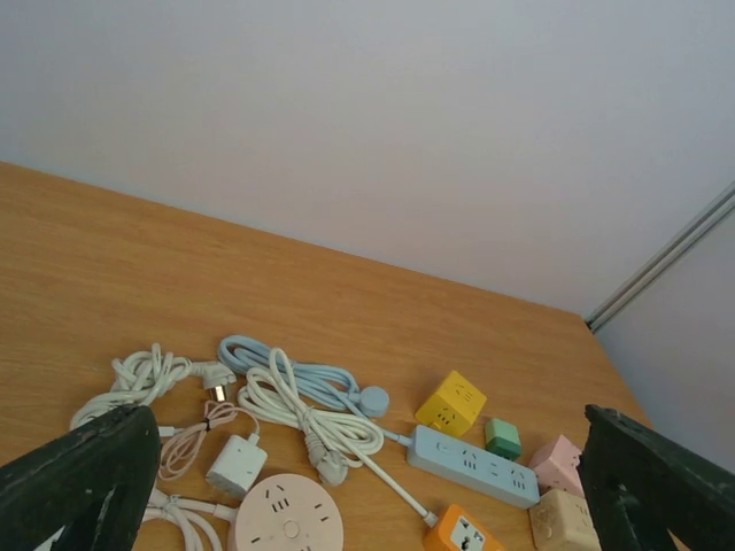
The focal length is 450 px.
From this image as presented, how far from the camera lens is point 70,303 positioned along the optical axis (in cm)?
49.8

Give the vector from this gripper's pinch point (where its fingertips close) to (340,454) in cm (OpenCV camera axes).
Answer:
(-2.6, 16.2, 38.6)

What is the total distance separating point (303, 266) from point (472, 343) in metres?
0.312

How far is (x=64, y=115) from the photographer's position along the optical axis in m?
0.586

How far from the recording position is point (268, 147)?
2.146 feet

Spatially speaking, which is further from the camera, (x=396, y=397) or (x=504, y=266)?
(x=504, y=266)

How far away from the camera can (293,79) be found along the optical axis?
59.4 cm

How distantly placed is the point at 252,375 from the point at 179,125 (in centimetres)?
36.4

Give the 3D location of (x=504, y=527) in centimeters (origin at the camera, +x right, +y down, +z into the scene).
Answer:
(16.7, 30.2, 52.7)

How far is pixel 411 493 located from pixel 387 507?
1.50 inches

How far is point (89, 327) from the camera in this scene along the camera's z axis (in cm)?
48.6

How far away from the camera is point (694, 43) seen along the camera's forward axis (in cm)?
63.2

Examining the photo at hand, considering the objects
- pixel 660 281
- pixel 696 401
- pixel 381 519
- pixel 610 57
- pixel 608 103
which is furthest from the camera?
pixel 660 281

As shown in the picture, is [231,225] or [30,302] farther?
[231,225]

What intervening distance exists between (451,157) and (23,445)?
24.85 inches

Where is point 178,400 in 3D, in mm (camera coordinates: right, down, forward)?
(-194, 134, 469)

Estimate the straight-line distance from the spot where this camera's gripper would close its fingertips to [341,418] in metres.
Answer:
0.444

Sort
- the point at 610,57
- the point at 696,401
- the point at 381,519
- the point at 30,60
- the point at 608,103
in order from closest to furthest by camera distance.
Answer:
1. the point at 381,519
2. the point at 30,60
3. the point at 610,57
4. the point at 608,103
5. the point at 696,401

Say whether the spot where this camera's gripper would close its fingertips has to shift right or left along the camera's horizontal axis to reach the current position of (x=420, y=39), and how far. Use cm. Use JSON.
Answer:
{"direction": "right", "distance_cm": 7.3}

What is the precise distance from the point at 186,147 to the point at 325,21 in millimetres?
259

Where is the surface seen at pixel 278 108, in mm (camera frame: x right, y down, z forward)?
(-118, -226, 617)

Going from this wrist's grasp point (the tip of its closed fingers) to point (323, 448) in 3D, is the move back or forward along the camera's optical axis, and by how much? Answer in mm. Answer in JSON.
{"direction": "forward", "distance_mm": 372}

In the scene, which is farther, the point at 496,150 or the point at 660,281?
the point at 660,281

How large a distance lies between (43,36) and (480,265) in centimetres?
74.9

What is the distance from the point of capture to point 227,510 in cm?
39.8

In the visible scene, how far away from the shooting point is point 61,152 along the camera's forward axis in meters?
0.619

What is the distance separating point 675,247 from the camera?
2.932 ft
